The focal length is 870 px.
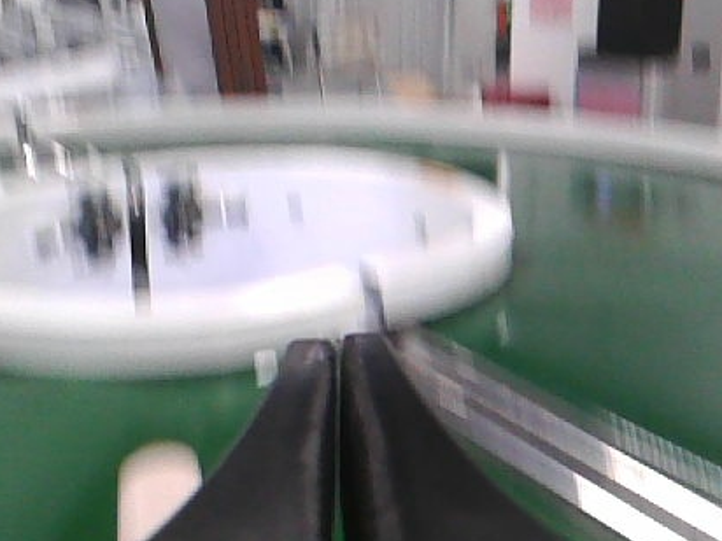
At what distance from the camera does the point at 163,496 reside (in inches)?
15.48

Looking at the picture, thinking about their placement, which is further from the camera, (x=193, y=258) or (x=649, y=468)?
(x=193, y=258)

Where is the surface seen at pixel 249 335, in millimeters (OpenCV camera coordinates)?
(-84, 49, 661)

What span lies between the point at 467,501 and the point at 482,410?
524 millimetres

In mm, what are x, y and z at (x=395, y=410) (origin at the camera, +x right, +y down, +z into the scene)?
(4, 16, 102)

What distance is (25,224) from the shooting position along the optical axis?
1.019m

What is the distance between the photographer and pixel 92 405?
23.54 inches

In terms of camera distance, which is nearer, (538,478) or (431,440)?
(431,440)

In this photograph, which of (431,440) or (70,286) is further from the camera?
(70,286)

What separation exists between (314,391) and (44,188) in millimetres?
1018

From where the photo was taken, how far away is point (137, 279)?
115.0 centimetres

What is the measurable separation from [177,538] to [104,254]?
3.509 ft

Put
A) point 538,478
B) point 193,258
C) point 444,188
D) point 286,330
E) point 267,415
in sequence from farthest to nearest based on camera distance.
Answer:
point 193,258 → point 444,188 → point 286,330 → point 538,478 → point 267,415

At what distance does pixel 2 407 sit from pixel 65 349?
0.218 ft

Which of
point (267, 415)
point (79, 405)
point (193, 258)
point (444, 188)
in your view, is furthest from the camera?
point (193, 258)

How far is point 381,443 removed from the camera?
0.096 metres

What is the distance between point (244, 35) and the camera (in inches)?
83.01

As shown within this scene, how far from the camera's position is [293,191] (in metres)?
1.188

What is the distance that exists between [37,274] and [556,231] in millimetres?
614

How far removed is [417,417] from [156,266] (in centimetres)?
110.7

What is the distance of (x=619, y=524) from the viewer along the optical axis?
483 mm

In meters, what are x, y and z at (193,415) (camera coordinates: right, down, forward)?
(-0.111, 0.096, 0.589)

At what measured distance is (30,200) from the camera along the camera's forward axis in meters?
1.025
